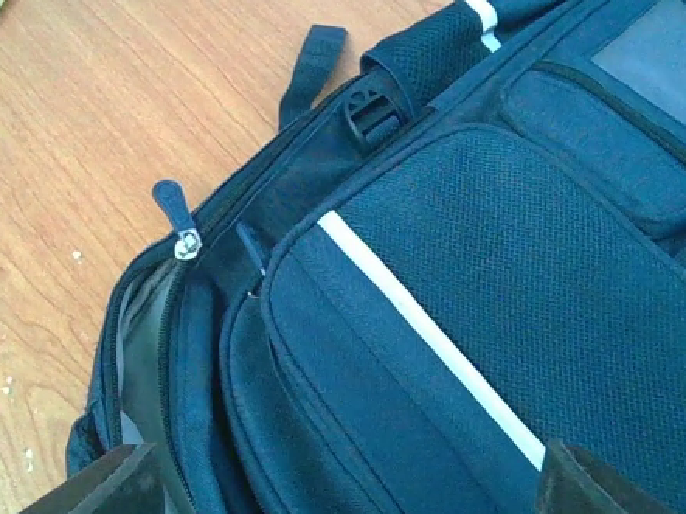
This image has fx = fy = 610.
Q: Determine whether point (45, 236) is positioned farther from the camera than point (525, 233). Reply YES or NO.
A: YES
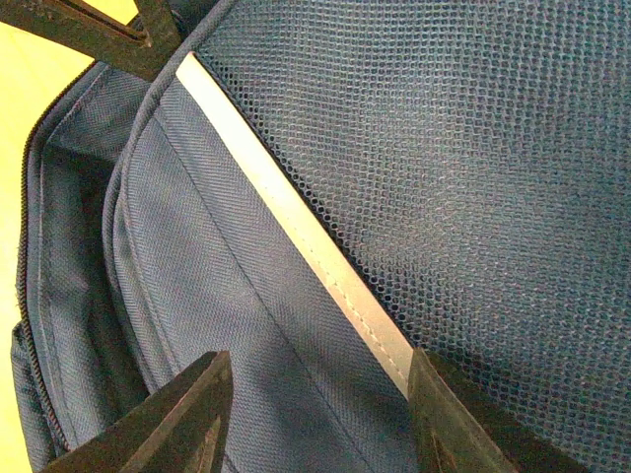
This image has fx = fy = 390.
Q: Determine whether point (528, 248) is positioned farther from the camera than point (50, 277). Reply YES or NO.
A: NO
